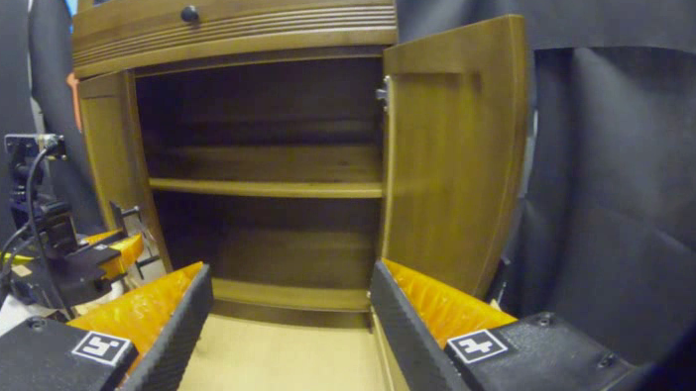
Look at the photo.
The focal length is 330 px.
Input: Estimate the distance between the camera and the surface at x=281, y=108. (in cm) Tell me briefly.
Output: About 72.3 cm.
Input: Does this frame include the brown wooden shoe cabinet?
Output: Yes
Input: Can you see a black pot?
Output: No
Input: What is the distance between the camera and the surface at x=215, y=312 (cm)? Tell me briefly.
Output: Roughly 62.8 cm.
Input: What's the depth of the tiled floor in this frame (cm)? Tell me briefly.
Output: I don't see any tiled floor in this image.
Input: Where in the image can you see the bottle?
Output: There isn't a bottle in this view.
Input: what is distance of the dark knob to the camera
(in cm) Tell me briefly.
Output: The depth is 30.7 cm.
